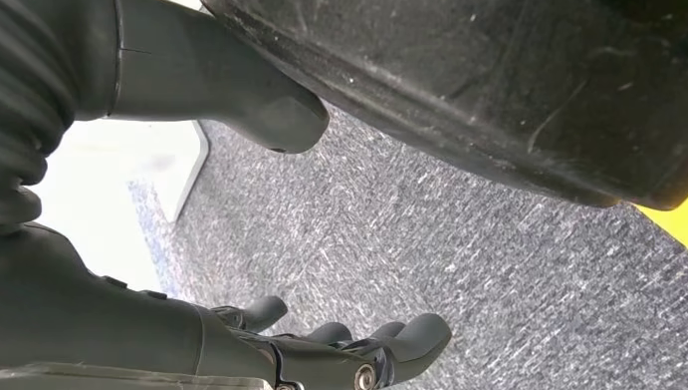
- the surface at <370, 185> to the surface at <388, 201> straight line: 6.3cm
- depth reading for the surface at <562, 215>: 67.8cm
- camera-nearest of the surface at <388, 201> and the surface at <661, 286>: the surface at <661, 286>
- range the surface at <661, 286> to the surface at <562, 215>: 15.9cm
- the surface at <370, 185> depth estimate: 93.3cm
